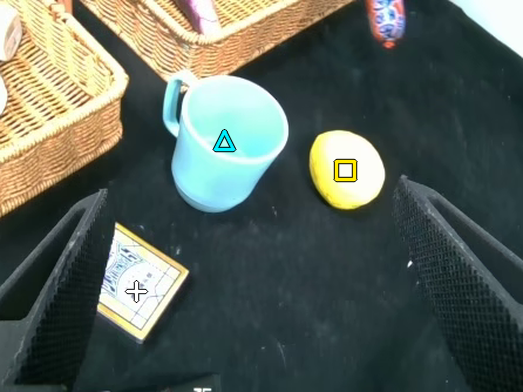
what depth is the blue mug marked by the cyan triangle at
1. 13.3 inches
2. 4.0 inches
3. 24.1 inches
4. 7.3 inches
1.
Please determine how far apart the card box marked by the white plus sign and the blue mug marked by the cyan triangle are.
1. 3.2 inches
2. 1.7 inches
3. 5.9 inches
3.
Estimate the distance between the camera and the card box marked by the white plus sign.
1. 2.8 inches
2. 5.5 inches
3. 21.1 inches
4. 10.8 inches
4.
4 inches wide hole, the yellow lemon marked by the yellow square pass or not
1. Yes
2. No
1.
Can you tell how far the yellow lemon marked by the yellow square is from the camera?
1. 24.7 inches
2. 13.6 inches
2.
